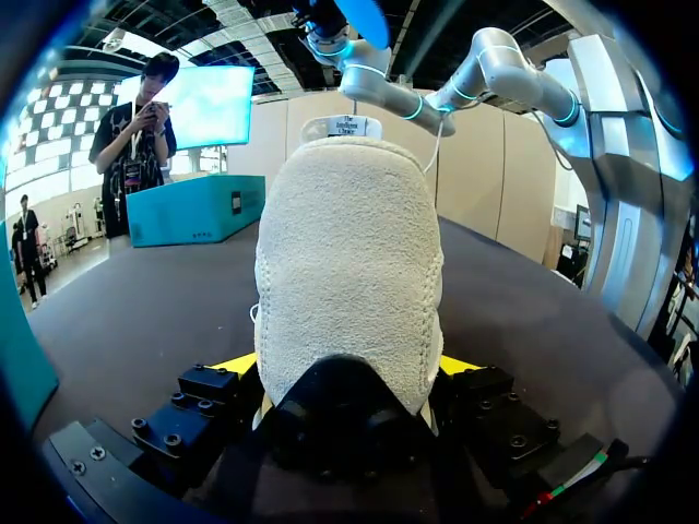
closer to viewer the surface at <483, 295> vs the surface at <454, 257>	surface at <483, 295>
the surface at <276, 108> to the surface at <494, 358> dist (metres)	2.82
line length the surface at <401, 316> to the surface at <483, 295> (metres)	0.21
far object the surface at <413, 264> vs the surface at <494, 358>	surface at <494, 358>
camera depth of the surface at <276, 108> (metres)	2.06
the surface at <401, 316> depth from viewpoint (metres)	0.07
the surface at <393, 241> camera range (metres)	0.07
